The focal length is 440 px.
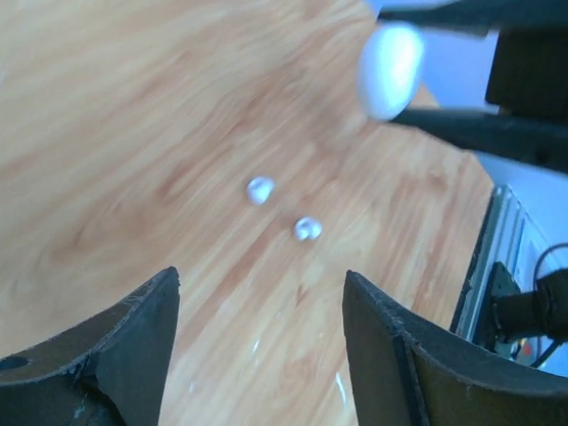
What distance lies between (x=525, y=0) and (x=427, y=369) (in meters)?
0.18

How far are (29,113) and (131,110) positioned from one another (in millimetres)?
84

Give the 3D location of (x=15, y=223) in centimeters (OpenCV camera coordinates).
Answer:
(-18.4, 0.7, 29.2)

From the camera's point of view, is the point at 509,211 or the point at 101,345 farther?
the point at 509,211

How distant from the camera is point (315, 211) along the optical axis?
1.601ft

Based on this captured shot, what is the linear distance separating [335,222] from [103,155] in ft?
0.86

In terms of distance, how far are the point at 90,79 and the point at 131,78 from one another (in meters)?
0.04

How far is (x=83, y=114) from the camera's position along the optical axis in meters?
0.35

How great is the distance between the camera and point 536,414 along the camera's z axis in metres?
0.05

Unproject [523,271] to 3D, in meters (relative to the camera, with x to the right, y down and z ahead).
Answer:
(0.411, 0.101, 0.772)

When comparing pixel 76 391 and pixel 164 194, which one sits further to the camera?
pixel 164 194

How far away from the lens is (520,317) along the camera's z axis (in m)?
0.61

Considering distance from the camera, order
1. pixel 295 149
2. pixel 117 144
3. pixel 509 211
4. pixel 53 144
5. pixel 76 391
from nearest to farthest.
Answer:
pixel 76 391 → pixel 53 144 → pixel 117 144 → pixel 295 149 → pixel 509 211

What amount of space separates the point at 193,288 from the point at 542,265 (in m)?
0.73

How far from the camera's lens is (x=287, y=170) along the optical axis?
0.48 m

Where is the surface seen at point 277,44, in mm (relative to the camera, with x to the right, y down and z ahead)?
(-9, -207, 551)

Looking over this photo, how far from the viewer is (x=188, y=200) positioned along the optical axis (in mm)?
388

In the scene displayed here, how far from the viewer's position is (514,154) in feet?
0.70

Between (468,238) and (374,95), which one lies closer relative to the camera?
(374,95)

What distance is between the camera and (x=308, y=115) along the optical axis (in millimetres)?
540

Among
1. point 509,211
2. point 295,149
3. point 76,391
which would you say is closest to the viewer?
point 76,391

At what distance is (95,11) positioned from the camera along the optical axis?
395mm

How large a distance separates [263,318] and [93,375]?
0.33m
